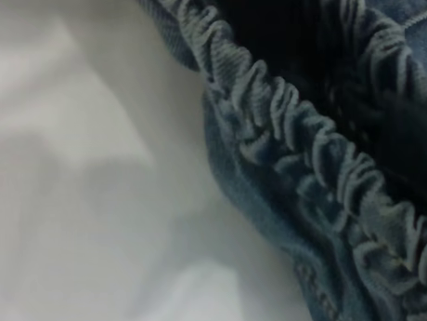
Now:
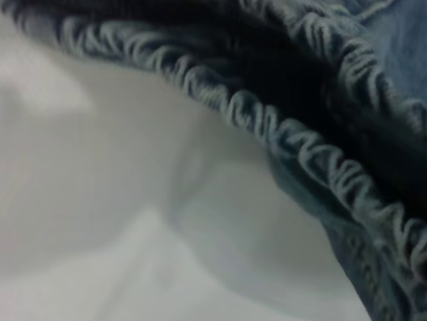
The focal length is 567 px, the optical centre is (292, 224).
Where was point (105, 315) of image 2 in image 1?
out of view
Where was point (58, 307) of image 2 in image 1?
out of view
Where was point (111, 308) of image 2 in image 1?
out of view
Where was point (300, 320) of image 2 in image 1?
out of view
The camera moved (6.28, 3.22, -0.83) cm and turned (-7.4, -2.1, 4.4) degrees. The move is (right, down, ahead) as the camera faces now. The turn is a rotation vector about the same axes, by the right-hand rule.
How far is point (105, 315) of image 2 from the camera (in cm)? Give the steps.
Same point in image 1: out of view, so can't triangulate
Depth by eye: about 26.2 cm
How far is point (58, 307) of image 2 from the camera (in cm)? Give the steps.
Same point in image 1: out of view, so can't triangulate
Depth by eye: about 24.9 cm
